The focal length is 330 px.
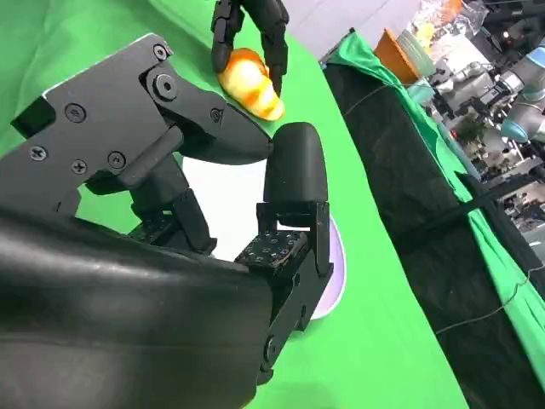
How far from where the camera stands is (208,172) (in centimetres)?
28.7

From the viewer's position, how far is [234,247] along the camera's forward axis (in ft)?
0.856

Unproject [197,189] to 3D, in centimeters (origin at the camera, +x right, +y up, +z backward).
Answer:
(-6.0, 1.0, -26.8)

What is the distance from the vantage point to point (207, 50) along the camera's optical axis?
41.9cm

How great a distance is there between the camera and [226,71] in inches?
15.04

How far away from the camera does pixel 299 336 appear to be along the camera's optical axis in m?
0.265

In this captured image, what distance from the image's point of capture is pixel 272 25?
36.5 centimetres

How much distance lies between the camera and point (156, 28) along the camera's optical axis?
36.1 cm

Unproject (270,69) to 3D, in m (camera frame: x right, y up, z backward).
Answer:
(-0.003, 0.163, -0.405)

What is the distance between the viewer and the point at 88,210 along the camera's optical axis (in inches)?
8.06

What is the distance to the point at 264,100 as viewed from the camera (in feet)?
1.293

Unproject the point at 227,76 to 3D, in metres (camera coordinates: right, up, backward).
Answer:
(-0.052, 0.146, -0.382)
